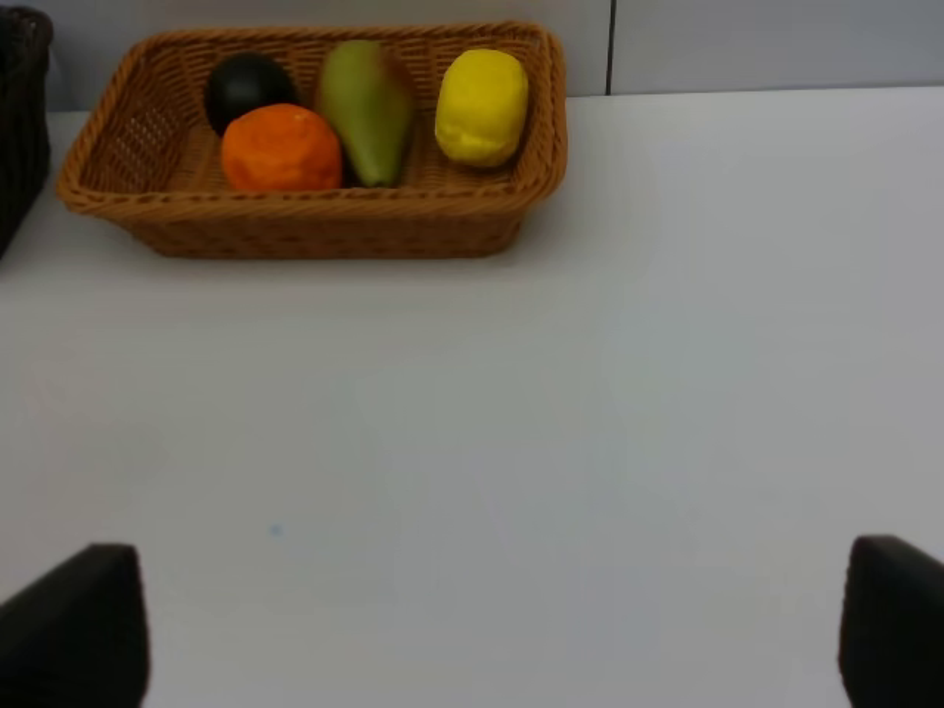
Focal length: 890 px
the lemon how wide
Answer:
2.2 inches
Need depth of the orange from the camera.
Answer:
21.1 inches
